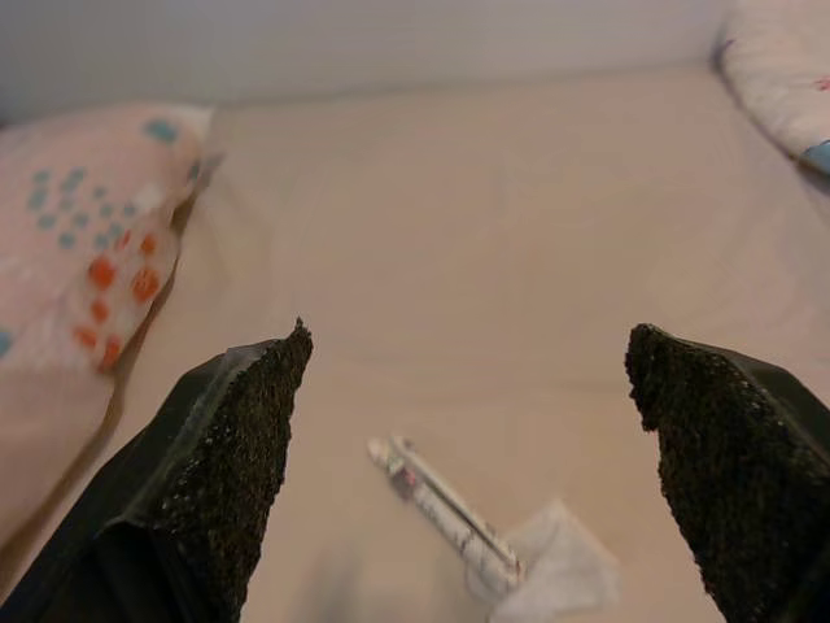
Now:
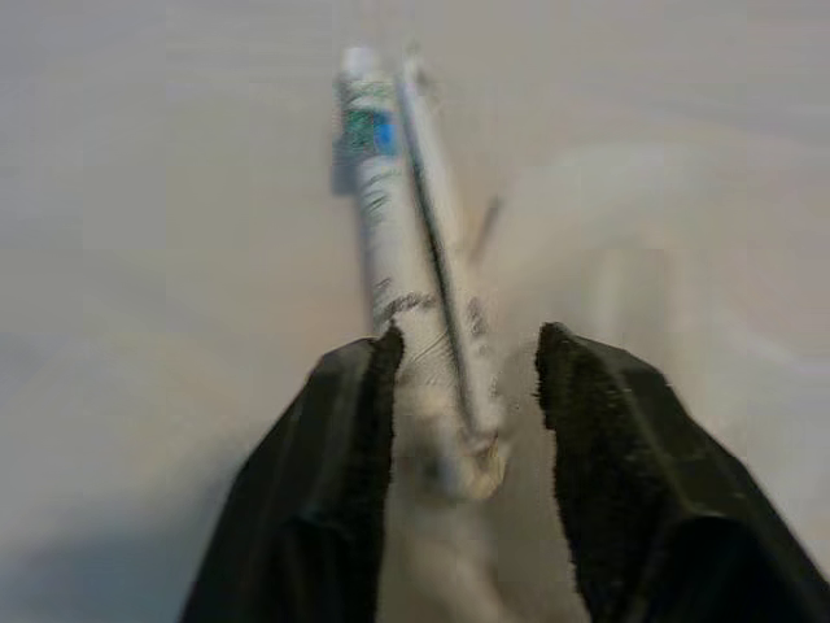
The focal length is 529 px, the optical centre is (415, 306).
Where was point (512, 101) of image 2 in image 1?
[500, 407]
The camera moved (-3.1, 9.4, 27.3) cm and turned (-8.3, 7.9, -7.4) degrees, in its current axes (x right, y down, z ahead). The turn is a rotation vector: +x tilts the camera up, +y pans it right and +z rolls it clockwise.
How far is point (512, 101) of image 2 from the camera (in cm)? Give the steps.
Match in image 1: (500, 407)
Lens distortion: small
Without the rotation = (500, 407) rotated by (8.3, -7.9, 7.4) degrees = (417, 334)
Parallax in y = 334 - 101 = 233 px
Pixels from centre = 334 - 306 = 28 px
Depth = (focal length · move down - pixels from centre · move ahead) / parallax = (529 · 9.4 - 28 · 27.3) / 233 = (4972.6 - 764.4) / 233 = 4208.2 / 233 = 18.1 cm
